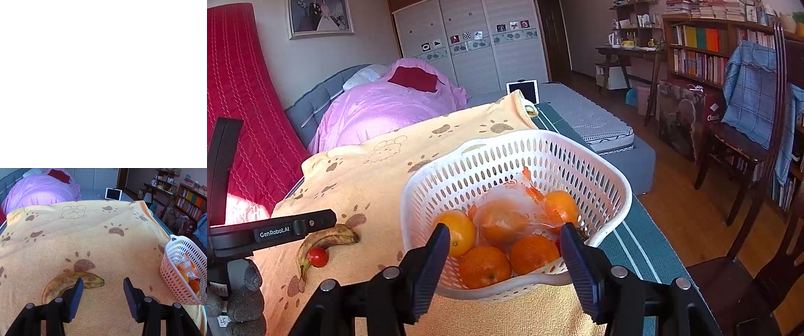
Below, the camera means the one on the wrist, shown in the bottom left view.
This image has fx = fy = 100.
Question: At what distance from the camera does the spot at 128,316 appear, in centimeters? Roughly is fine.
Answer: about 15 centimeters

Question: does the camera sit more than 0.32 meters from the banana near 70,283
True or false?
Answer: false

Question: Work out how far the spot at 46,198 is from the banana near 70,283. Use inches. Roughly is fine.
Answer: about 36 inches

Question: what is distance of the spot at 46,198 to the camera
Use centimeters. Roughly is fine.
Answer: about 73 centimeters

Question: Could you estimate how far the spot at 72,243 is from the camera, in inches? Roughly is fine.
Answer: about 10 inches

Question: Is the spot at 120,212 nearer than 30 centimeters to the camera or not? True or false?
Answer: false

